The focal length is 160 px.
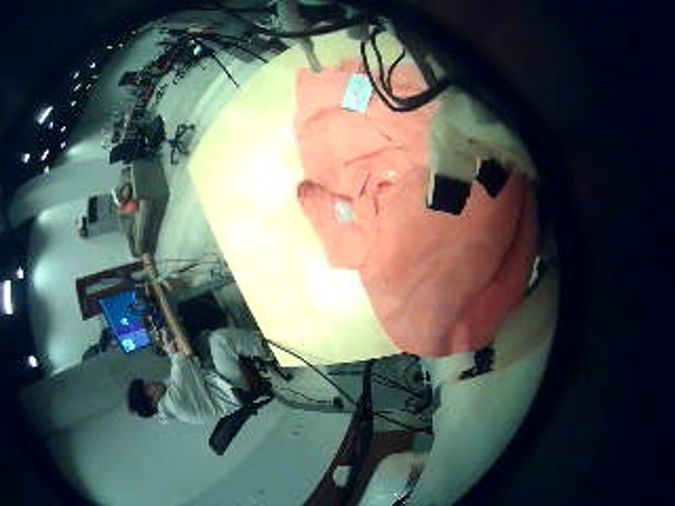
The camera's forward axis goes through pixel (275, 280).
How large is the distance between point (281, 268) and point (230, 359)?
927mm

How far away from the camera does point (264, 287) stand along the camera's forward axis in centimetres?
39.8

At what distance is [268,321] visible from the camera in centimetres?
42.5

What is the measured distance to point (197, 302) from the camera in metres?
1.845

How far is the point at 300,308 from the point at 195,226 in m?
2.072

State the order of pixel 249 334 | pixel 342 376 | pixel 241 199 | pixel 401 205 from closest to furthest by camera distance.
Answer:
pixel 401 205, pixel 241 199, pixel 342 376, pixel 249 334

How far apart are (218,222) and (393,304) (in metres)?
0.467

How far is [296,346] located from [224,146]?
0.583m

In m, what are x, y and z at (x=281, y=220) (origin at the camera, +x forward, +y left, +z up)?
(0.317, -0.012, 0.126)

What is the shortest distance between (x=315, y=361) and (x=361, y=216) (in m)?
0.347

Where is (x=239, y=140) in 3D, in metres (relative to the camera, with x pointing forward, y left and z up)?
(0.310, 0.092, 0.357)

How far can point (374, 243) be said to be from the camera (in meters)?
0.214

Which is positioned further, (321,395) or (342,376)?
(321,395)

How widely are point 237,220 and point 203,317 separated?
173.8 cm

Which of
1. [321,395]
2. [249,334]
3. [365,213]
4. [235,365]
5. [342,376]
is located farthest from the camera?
[321,395]

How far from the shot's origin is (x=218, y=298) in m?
1.962

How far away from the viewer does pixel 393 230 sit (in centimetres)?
18.8

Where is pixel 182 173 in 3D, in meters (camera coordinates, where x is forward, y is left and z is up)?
(1.809, 1.362, 1.562)

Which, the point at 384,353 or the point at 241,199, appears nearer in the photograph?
the point at 384,353

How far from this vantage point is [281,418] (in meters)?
1.467

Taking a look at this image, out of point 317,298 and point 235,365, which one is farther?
point 235,365

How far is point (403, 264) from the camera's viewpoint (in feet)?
0.615

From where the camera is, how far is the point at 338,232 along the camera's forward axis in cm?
24.9
